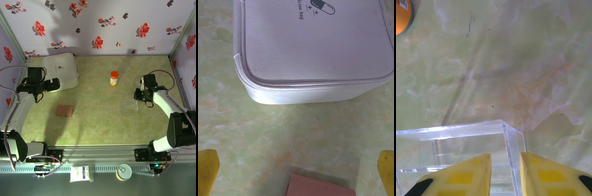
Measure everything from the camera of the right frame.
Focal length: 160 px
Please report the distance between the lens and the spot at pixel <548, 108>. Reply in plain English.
Measured from the camera, the spot at pixel <548, 108> is 15.5 centimetres away.

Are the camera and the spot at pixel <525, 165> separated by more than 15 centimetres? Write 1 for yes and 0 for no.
0

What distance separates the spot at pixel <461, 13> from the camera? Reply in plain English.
Along the camera's viewing axis, the spot at pixel <461, 13> is 17.9 centimetres out.

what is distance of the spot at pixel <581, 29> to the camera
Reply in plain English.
Along the camera's viewing axis, the spot at pixel <581, 29> is 14.5 centimetres out.

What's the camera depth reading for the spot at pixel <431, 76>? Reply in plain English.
The camera's distance to the spot at pixel <431, 76> comes out to 19.2 centimetres.

